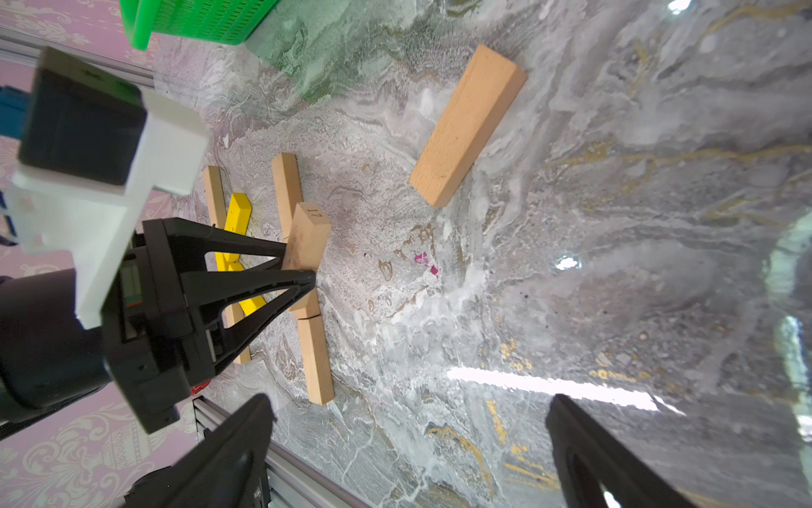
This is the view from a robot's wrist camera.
Depth to the wood block seen at x=492, y=81, please.

Depth: 13.5 cm.

How much left-right adjustment before the fingers are lined up with the wood block seen at x=492, y=81?

About 3.9 cm to the right, I think.

What up/down adjustment of the end effector, in its own frame, centers it on the wood block seen at x=492, y=81?

You need 9.4 cm up.

